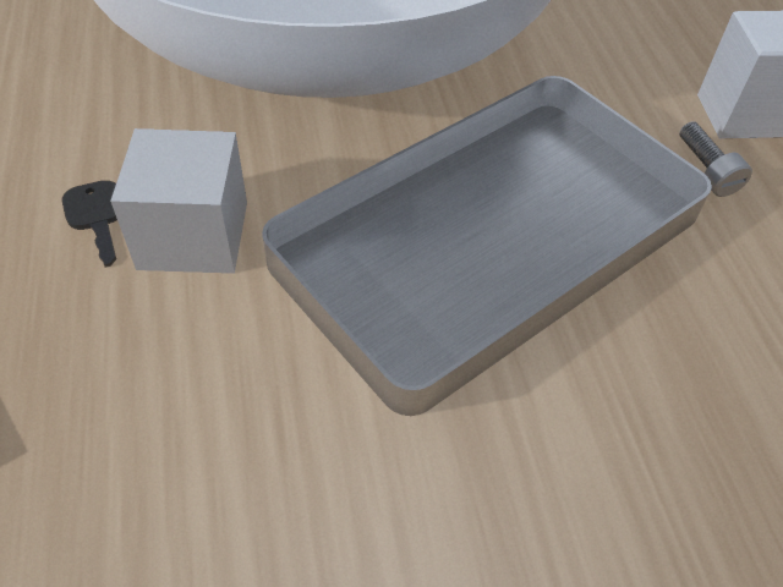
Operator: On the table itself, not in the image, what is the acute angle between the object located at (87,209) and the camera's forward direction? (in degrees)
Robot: 24 degrees.
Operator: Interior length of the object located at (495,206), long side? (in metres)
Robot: 0.173 m.
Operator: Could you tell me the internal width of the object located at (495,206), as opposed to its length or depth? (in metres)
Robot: 0.097 m.
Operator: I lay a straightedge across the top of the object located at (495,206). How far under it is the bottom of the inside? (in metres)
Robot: 0.017 m.
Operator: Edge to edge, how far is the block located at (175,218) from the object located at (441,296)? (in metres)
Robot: 0.013 m.
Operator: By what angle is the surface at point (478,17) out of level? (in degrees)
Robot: 88 degrees.
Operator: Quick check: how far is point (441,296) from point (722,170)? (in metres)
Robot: 0.143 m.
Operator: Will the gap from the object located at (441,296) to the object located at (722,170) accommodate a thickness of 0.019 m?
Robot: No.
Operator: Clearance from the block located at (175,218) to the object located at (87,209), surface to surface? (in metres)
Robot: 0.009 m.
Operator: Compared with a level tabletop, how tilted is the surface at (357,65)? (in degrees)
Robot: 78 degrees.
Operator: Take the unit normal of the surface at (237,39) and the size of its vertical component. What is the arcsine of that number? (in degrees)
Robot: 3 degrees.
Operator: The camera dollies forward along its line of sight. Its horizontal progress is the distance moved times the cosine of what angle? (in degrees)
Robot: 53 degrees.
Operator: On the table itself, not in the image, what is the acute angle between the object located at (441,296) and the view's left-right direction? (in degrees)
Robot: 38 degrees.
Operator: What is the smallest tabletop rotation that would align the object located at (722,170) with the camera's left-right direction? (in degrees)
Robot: 71 degrees.
